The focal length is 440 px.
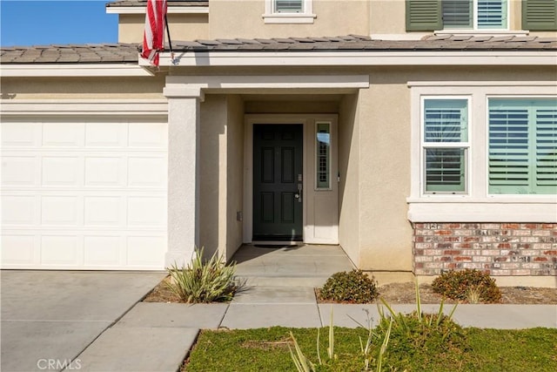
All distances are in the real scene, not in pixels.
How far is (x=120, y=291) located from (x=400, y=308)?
3.77 meters

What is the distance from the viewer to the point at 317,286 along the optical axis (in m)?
6.52

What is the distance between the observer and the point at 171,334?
4516 mm

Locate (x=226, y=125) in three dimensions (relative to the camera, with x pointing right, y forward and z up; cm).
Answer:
(-87, 739, 101)

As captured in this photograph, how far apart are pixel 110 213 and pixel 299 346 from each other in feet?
14.6

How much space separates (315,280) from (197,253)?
6.10 ft

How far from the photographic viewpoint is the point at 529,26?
7.76m

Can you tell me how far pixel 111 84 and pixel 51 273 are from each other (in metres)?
3.22

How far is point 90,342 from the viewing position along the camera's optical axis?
4.29m

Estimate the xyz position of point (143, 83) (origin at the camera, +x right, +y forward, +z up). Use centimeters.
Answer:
(-222, 721, 168)

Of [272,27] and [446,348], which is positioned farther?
[272,27]

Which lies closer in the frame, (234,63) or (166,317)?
(166,317)

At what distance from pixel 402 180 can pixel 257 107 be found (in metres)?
4.16

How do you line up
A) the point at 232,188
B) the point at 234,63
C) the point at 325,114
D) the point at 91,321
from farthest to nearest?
the point at 325,114 > the point at 232,188 > the point at 234,63 > the point at 91,321

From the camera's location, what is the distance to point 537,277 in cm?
651

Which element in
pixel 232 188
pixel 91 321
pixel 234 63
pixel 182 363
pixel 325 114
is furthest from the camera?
pixel 325 114

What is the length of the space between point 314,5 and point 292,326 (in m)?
6.33

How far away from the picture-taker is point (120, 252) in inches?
287

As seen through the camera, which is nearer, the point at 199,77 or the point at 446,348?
the point at 446,348

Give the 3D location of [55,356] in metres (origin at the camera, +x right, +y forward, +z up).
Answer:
(-2.01, 3.96, -1.54)

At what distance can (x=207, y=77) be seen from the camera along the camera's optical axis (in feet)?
22.6

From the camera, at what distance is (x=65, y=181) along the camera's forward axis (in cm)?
730

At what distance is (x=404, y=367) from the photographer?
11.8 feet
